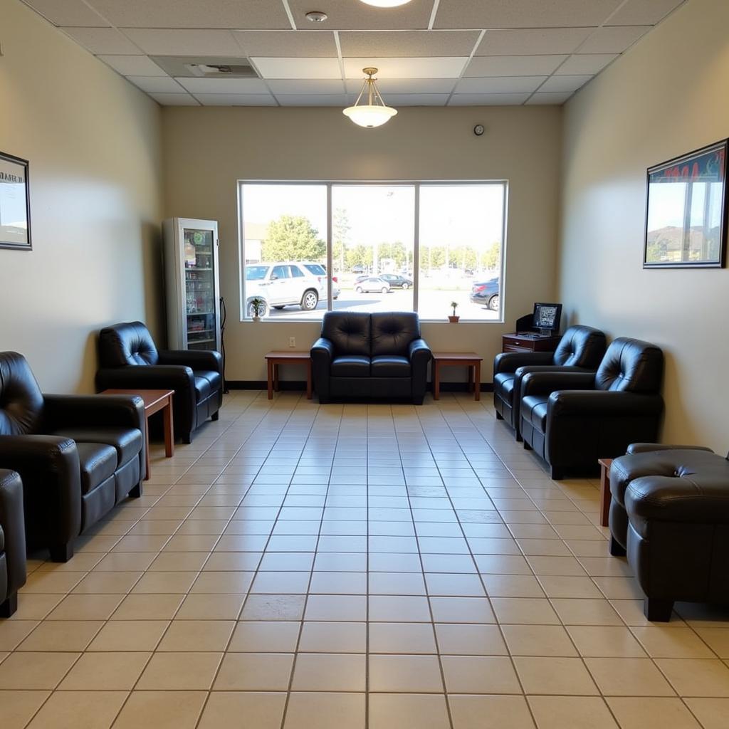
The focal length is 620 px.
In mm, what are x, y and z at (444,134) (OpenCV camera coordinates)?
(871, -2496, 6754)

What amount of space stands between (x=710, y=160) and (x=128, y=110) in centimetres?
489

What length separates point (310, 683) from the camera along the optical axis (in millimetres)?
2031

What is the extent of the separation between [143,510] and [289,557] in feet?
3.60

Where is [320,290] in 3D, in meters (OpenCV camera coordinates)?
(-0.52, -0.86, 7.23)

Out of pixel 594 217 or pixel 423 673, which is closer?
pixel 423 673

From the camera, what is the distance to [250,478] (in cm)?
414

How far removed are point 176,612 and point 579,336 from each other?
412 centimetres

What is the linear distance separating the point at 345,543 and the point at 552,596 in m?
1.02

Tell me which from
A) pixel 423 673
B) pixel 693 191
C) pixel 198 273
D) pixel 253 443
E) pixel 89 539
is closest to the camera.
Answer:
pixel 423 673

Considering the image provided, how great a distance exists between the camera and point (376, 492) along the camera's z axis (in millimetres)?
3873

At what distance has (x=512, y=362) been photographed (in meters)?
5.81

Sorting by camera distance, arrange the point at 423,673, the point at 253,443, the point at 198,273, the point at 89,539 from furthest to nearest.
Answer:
the point at 198,273, the point at 253,443, the point at 89,539, the point at 423,673

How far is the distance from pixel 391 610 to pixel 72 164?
13.1 feet

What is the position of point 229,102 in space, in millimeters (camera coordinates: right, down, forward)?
(-1419, -2753, 6535)

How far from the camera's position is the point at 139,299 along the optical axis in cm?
598

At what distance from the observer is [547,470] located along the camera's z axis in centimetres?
432

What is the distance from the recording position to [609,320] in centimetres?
529

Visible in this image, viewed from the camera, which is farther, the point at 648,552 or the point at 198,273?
the point at 198,273

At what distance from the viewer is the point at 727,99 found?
346 centimetres

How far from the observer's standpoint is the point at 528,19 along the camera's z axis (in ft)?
14.1

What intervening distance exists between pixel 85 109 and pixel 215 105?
2.06 meters

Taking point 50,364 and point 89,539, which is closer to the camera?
point 89,539
